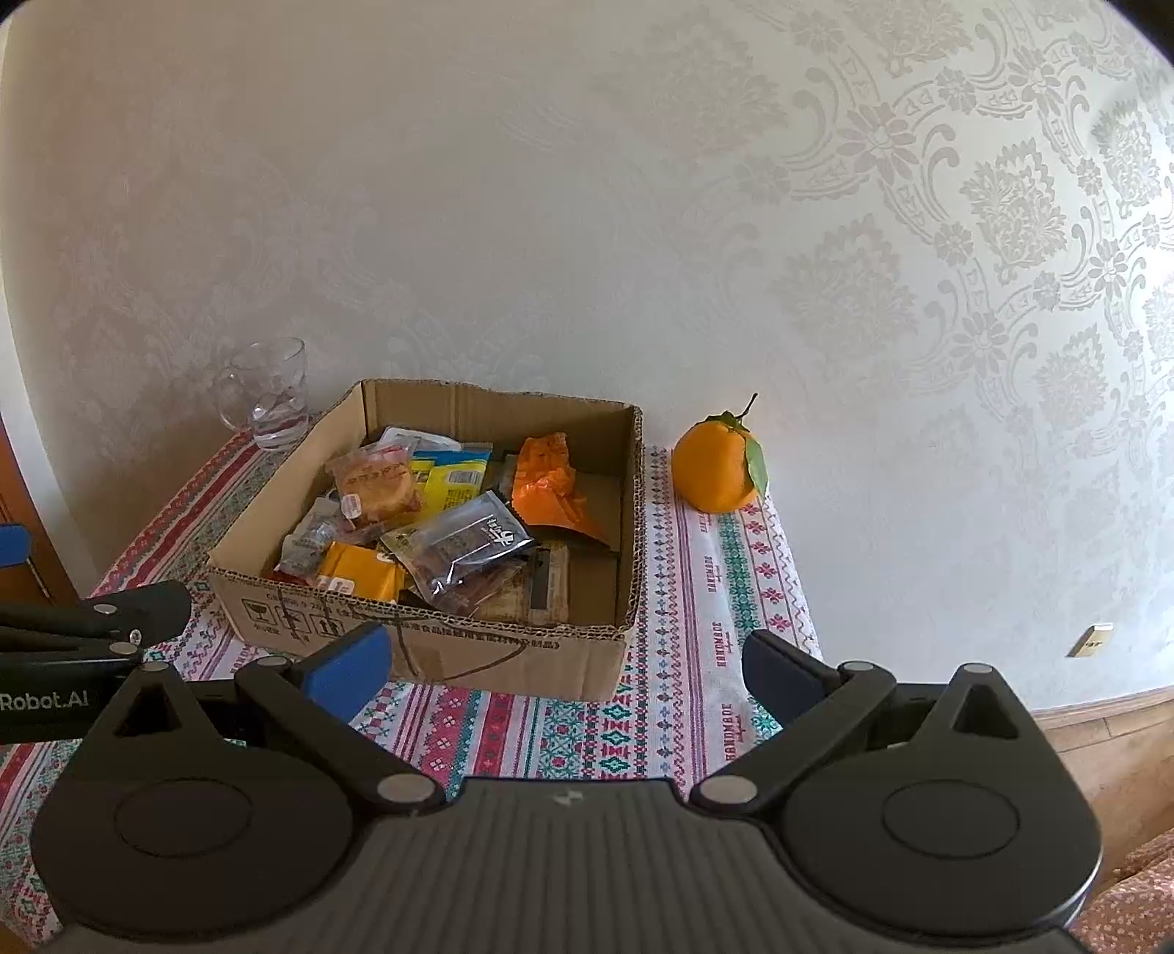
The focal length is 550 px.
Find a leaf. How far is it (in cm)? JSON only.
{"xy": [756, 461], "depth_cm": 44.1}
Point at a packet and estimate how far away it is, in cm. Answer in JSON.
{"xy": [462, 541], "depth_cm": 33.0}
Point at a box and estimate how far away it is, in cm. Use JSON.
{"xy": [572, 660], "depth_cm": 27.0}
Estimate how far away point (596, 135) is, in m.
0.379
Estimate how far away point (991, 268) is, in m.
0.385
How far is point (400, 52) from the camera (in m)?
0.337
